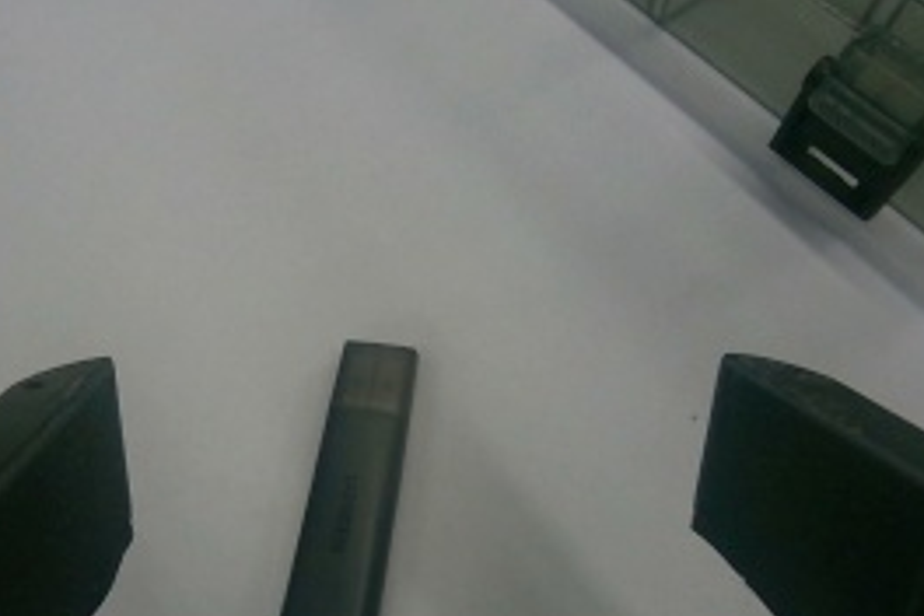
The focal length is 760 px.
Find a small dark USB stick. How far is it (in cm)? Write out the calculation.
Pixel: (351, 491)
Edge pixels: (314, 485), (393, 500)
Span in pixels = sqrt((393 - 314)^2 + (500 - 485)^2) = 80 px
Physical span ≈ 1.6 cm
Distance = focal length * physical span / span in pixels = 760 * 1.6 / 80 = 15.2 cm
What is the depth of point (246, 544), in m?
0.155
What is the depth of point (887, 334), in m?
0.154
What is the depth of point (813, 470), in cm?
8.0
